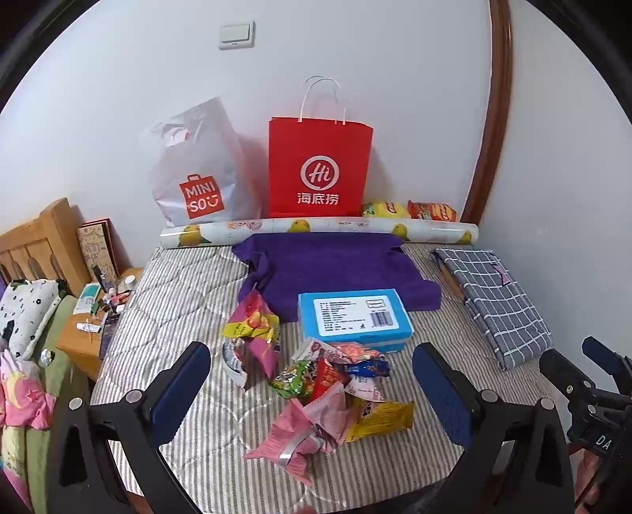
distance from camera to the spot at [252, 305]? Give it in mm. 330 millimeters.
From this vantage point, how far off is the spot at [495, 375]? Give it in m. 0.310 meters.
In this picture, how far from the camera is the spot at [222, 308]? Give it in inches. 15.7 inches.
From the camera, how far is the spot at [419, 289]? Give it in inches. 16.5 inches.
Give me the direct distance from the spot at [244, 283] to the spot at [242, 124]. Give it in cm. 42.3 centimeters.
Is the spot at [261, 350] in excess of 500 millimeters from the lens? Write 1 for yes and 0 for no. 0
